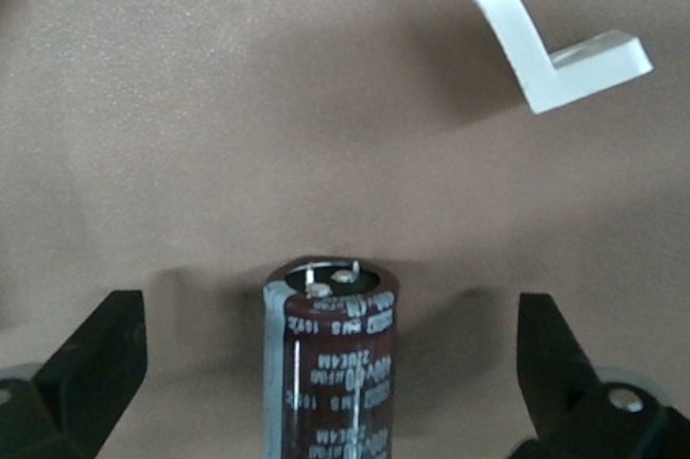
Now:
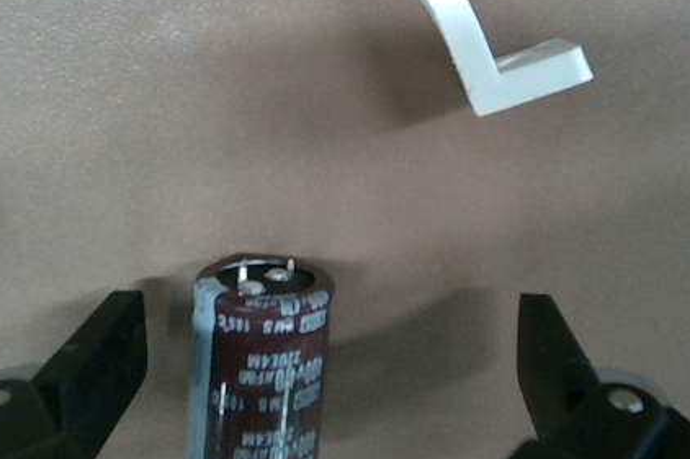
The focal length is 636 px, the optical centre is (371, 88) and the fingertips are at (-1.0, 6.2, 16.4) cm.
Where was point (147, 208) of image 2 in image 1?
[217, 215]
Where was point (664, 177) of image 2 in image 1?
out of view
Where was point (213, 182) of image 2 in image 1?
[277, 187]
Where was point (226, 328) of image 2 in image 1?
[296, 330]
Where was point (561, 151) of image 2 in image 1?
[624, 143]
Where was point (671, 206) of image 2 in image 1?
out of view
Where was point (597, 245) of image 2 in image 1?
[666, 238]
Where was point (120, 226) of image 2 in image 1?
[191, 233]
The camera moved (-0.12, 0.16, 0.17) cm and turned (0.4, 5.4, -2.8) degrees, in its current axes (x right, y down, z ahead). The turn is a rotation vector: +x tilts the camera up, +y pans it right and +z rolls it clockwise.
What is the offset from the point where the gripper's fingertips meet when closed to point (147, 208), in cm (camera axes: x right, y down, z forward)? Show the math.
Same point in image 1: (217, 215)
Lens distortion: small
Without the rotation = (217, 215) rotated by (-0.4, -5.4, 2.8) degrees = (145, 214)
Shift in y = 214 - 208 = 6 px, too small to triangulate
Depth ~ 15.1 cm
Right of the camera = (x - centre x) * depth / focal length = (147 - 371) * 15.1 / 636 = -5.3 cm
Down from the camera = (y - centre y) * depth / focal length = (208 - 88) * 15.1 / 636 = 2.8 cm
From the fingertips = (right, down, depth) - fingertips = (-5.3, 2.8, 15.1) - (-1.0, 6.2, 16.4) = (-4.3, -3.4, -1.3) cm
Between the fingers? no
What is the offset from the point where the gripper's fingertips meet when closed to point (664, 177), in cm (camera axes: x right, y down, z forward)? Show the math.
Same point in image 1: out of view, so can't triangulate
Depth ~ 15.7 cm
Right of the camera = (x - centre x) * depth / focal length = (664 - 371) * 15.7 / 636 = 7.2 cm
Down from the camera = (y - centre y) * depth / focal length = (177 - 88) * 15.7 / 636 = 2.2 cm
From the fingertips = (right, down, depth) - fingertips = (7.2, 2.2, 15.7) - (-1.0, 6.2, 16.4) = (8.2, -4.0, -0.7) cm
Between the fingers? no
